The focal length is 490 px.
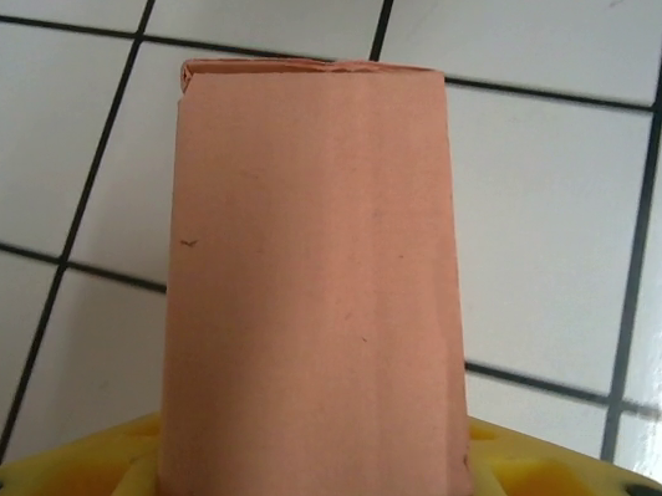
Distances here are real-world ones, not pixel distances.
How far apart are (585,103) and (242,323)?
161 millimetres

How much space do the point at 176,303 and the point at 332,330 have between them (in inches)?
0.88

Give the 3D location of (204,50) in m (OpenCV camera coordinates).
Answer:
(-0.052, -0.081, 0.199)

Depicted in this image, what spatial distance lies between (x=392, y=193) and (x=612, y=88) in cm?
14.5

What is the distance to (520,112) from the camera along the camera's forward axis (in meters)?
0.18

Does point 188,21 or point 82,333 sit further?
point 188,21

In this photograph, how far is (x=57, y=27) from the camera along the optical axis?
8.26 inches

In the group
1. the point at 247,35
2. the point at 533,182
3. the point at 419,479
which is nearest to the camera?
the point at 419,479

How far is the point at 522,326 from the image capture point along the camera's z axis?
0.539ft

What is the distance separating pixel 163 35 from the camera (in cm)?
20.3

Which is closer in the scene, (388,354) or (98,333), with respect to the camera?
(388,354)

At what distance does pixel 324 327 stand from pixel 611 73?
0.541ft

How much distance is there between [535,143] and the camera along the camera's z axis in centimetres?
17.6

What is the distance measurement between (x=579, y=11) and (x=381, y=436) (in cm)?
18.3

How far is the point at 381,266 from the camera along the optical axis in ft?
0.23

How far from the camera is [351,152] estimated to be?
74 mm

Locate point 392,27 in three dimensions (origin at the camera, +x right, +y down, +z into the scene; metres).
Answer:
(0.024, -0.085, 0.192)

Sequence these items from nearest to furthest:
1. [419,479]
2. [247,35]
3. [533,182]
[419,479] < [533,182] < [247,35]

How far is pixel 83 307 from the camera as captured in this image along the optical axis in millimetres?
182

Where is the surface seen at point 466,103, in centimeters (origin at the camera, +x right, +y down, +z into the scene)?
(4.9, -5.2, 18.2)

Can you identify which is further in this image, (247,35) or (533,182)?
(247,35)

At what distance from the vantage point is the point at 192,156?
72 mm

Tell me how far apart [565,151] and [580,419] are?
89 mm
